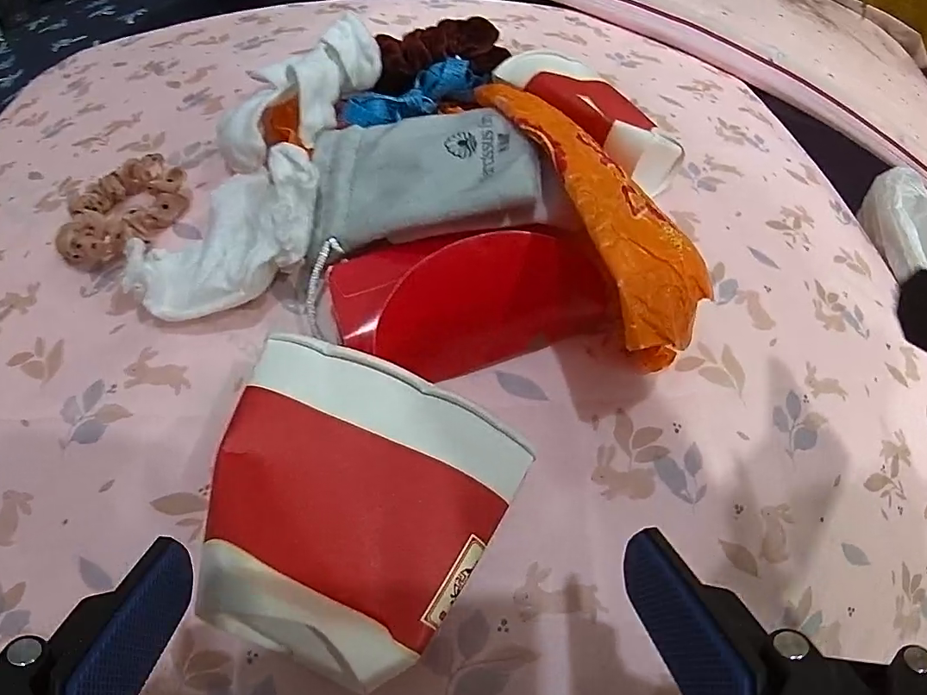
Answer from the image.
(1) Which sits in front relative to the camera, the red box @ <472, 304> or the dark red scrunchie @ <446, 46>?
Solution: The red box.
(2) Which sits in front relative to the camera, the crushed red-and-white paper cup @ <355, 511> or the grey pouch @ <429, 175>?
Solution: The crushed red-and-white paper cup.
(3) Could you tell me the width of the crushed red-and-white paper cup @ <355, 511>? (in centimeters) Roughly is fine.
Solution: 7 cm.
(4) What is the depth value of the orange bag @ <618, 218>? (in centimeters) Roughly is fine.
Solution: 15 cm.
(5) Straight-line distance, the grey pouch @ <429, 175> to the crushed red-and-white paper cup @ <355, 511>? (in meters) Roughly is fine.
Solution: 0.12 m.
